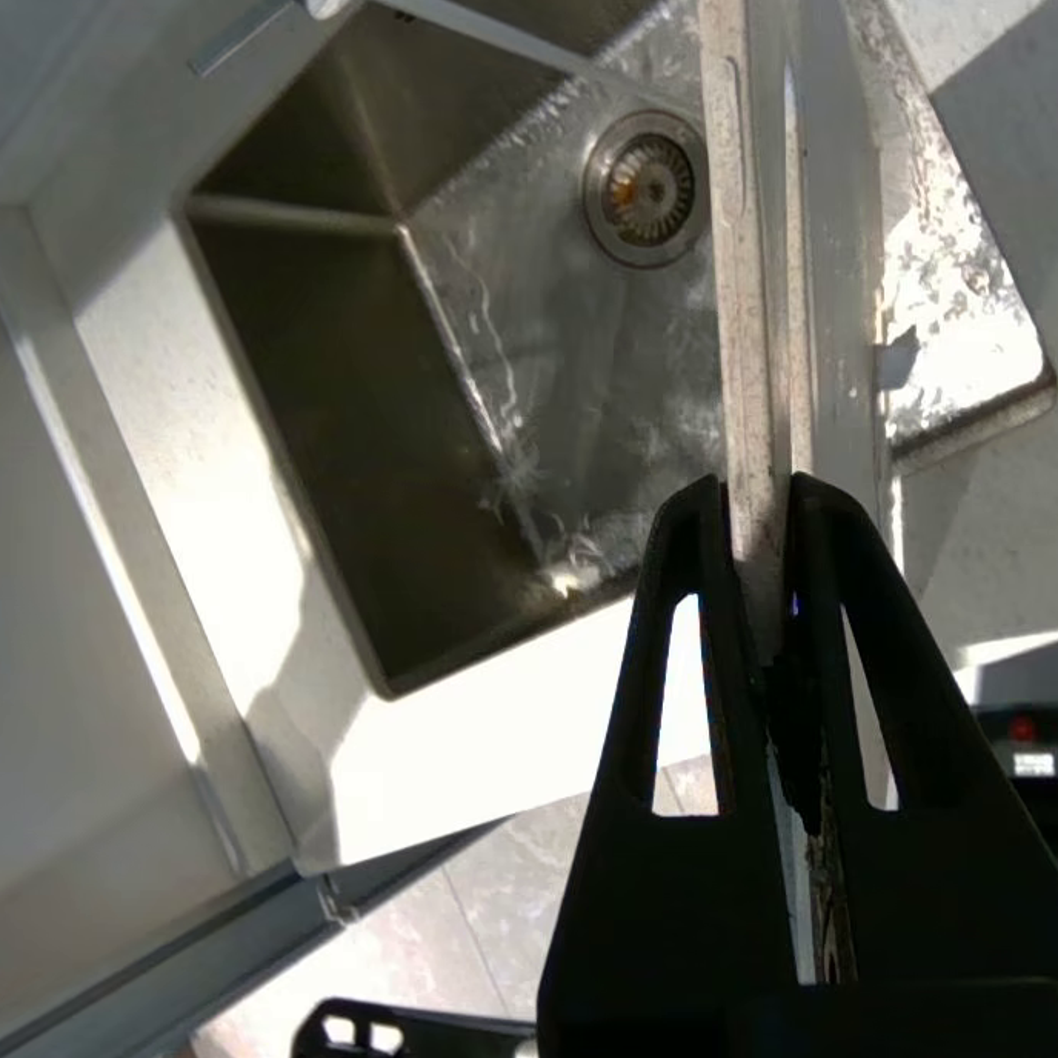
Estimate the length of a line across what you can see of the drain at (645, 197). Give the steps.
Actual span ≈ 11.9 cm
Opposite edges: (645, 111), (645, 266)
Apparent span = 266 - 111 = 155 px
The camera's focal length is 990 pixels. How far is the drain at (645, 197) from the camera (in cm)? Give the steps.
Distance from the camera = focal length × actual span / apparent span = 990 × 11.9 / 155 = 76.0 cm
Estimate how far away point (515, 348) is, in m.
0.89
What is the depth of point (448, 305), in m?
0.91
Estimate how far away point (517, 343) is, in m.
0.89
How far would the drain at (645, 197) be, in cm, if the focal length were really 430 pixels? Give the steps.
Distance from the camera = focal length × actual span / apparent span = 430 × 11.9 / 155 = 33.0 cm
